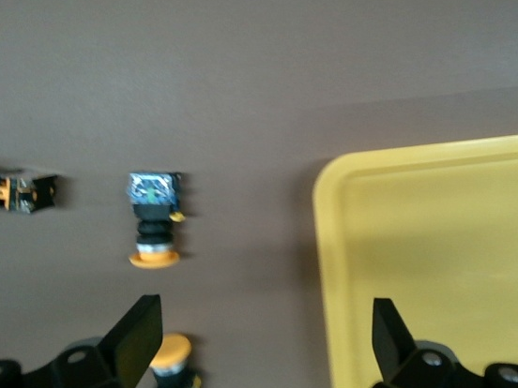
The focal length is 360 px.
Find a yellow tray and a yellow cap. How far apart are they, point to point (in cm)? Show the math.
Yellow tray: pixel (471, 231), depth: about 32.9 cm
Yellow cap: pixel (175, 350), depth: about 31.3 cm
Offset across the image: about 28.3 cm
Depth offset = 32.9 - 31.3 = 1.6 cm
Total distance = sqrt(offset across the image^2 + depth offset^2) = sqrt(28.3^2 + 1.6^2) = 28.3 cm
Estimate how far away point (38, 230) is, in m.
0.318
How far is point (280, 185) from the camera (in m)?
0.321
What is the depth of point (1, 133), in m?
0.308
